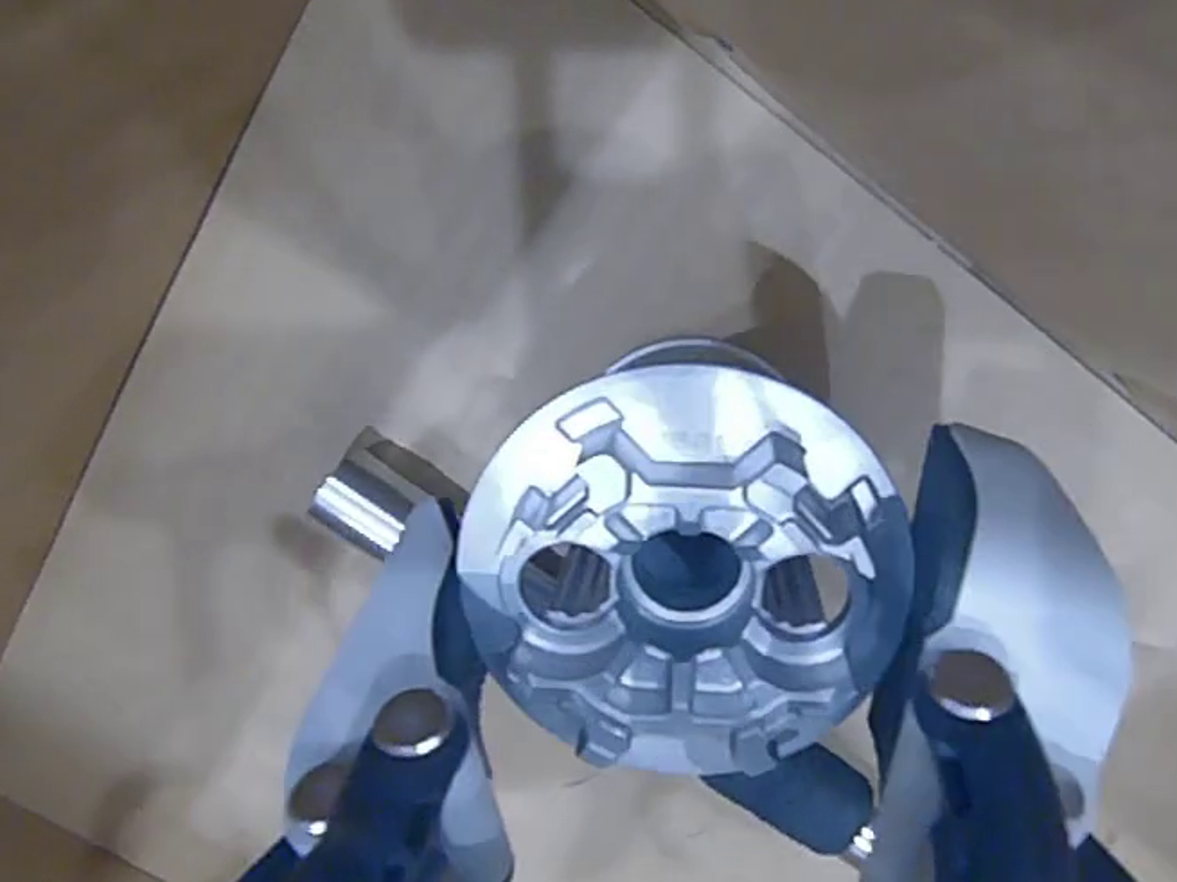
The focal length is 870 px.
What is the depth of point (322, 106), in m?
0.145
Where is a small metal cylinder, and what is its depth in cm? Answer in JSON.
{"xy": [363, 494], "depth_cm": 15.3}
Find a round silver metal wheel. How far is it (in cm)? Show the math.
Position in the image: (671, 509)
Edge pixels: (534, 415), (840, 721)
Size in pixels = sqrt((840 - 534)**2 + (721 - 415)**2) = 433 px
True size ~ 5.4 cm
Distance from the camera = focal length * true size / size in pixels = 870 * 5.4 / 433 = 10.8 cm
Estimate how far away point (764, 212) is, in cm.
14.7
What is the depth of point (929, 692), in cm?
8.7
